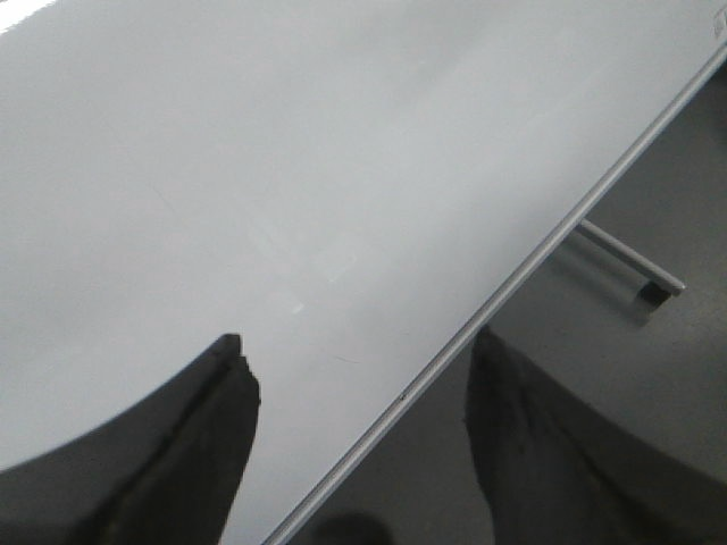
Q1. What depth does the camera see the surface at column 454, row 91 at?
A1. 40.6 centimetres

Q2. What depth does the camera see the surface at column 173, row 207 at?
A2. 31.3 centimetres

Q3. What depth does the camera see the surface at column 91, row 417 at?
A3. 31.2 centimetres

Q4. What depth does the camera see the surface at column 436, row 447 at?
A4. 107.8 centimetres

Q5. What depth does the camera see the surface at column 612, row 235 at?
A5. 129.4 centimetres

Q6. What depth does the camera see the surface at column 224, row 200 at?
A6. 32.8 centimetres

